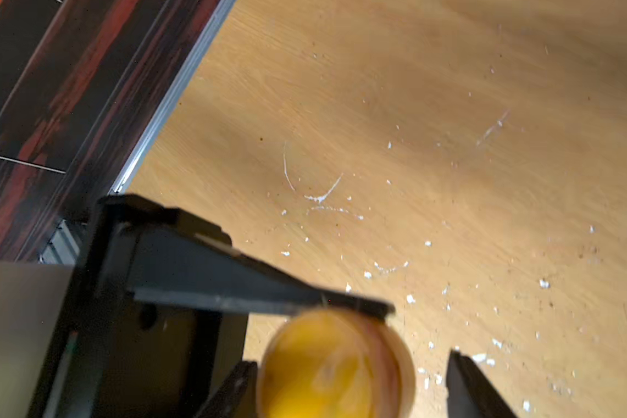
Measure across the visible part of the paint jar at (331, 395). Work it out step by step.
True size ≈ 3.4 cm
Edge pixels: (256, 394), (402, 397)
Apparent size = √((402 - 256)² + (397 - 394)²) = 146 px
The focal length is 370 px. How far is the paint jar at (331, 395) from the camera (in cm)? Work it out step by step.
Depth = focal length × true size / apparent size = 370 × 3.4 / 146 = 8.6 cm
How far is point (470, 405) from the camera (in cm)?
7.9
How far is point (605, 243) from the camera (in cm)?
29.6
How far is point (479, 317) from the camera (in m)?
0.324
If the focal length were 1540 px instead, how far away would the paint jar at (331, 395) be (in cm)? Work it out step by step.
Depth = focal length × true size / apparent size = 1540 × 3.4 / 146 = 35.9 cm
